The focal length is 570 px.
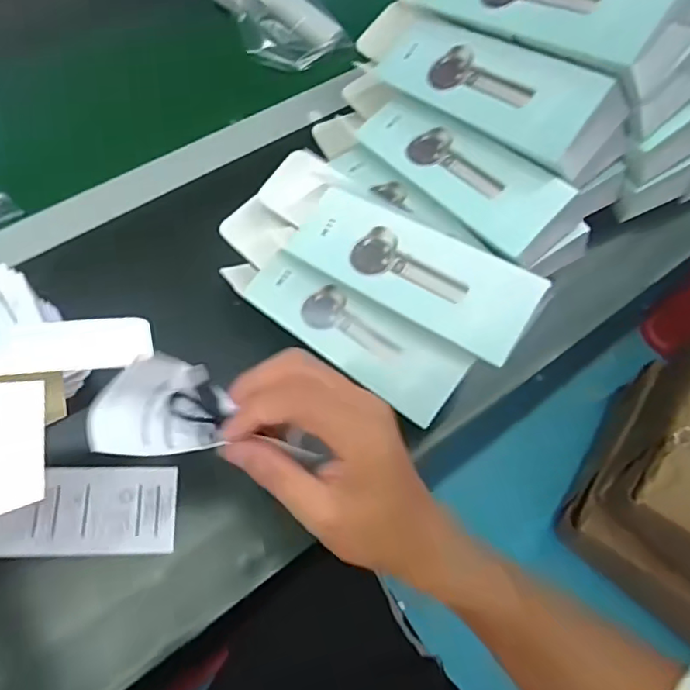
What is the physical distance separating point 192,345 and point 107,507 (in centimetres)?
22.4

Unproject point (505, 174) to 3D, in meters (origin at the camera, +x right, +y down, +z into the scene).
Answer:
(0.110, -0.121, 0.404)

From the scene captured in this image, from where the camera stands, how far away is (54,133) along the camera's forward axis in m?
0.735

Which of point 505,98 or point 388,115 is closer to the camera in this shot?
point 505,98

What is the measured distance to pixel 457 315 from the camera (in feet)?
1.178

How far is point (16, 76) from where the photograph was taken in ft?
2.219

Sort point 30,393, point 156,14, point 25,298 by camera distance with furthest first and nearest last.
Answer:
point 156,14
point 25,298
point 30,393

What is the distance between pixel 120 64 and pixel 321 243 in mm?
551

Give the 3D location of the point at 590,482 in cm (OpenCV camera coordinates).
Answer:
(46.3, 25.8, 119.8)

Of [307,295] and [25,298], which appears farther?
[307,295]

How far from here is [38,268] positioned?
0.514 m

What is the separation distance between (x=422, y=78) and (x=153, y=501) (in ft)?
1.177

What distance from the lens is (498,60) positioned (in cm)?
39.2

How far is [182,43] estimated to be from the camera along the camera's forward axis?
2.393ft

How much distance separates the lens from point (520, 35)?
37.8cm

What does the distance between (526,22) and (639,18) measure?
0.225ft

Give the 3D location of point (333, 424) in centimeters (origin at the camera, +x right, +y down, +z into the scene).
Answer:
(-0.7, 3.5, 26.0)

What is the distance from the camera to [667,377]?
1.174 m

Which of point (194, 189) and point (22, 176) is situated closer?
point (194, 189)

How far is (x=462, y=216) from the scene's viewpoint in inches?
16.37

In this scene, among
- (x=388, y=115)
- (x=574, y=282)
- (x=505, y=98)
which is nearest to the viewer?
(x=505, y=98)

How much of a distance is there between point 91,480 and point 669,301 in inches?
50.66

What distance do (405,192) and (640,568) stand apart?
2.998 ft
